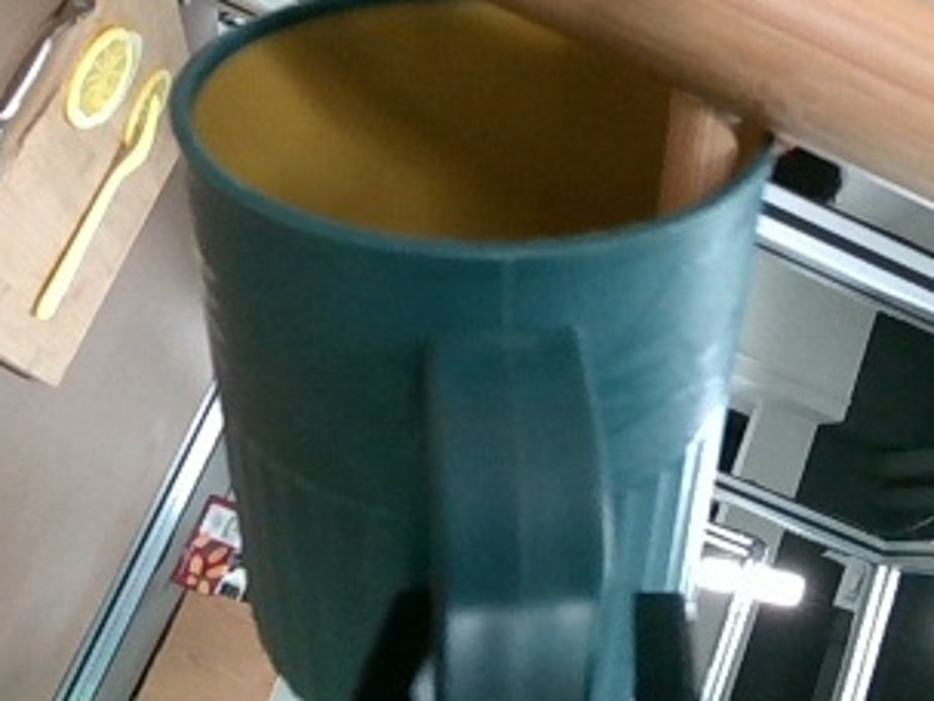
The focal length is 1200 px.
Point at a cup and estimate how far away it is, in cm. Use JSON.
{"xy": [474, 348], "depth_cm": 12.5}
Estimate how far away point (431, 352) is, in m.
0.126
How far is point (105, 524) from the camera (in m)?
1.459
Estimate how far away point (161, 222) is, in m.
1.042
